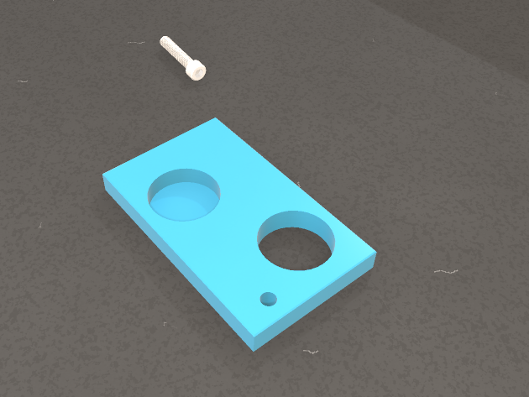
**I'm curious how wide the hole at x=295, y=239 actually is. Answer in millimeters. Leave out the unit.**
31

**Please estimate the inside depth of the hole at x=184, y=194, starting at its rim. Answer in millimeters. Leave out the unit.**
8

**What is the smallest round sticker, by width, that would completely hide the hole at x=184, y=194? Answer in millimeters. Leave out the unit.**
31

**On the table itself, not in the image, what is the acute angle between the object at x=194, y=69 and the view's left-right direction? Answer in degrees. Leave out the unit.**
54

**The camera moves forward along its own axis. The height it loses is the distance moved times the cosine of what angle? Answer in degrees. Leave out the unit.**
43

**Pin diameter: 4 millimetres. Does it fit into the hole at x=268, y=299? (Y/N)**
Y

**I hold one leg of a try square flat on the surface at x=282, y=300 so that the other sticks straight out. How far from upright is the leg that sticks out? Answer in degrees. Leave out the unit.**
0

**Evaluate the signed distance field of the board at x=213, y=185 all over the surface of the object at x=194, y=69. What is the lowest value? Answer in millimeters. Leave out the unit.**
42

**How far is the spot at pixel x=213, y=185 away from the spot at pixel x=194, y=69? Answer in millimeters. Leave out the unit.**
83

